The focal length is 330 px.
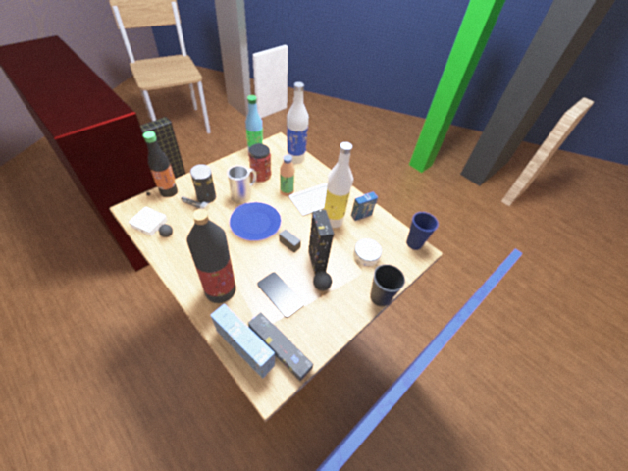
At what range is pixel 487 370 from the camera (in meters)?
1.707

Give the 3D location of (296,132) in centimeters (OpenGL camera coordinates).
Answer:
(-6.2, 36.9, -120.2)

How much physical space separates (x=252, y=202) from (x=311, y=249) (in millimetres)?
296

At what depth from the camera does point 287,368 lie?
32.03 inches

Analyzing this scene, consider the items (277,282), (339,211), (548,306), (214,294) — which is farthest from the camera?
(548,306)

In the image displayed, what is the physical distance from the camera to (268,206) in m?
1.136

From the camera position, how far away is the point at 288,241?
3.341 feet

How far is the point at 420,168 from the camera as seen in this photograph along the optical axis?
264.9 centimetres

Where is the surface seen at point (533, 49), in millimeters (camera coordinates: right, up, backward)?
(1271, 1078, -1937)

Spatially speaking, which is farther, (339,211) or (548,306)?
(548,306)

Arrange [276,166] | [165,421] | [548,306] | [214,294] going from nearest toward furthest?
[214,294], [276,166], [165,421], [548,306]

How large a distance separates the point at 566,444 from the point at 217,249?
1.821 metres

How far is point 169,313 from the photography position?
5.790 ft

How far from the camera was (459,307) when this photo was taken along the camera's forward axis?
1925 mm

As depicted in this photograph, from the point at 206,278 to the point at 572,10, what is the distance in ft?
7.362

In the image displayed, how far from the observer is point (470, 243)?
223.9 cm

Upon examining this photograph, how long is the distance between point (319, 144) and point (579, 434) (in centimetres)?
240.8

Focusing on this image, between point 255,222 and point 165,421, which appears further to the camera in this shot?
point 165,421

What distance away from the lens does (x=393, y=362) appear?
5.561ft

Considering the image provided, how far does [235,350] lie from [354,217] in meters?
0.569

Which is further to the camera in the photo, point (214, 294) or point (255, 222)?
point (255, 222)

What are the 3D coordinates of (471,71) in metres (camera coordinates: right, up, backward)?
(0.993, 1.037, -2.108)

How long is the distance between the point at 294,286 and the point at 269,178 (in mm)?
460
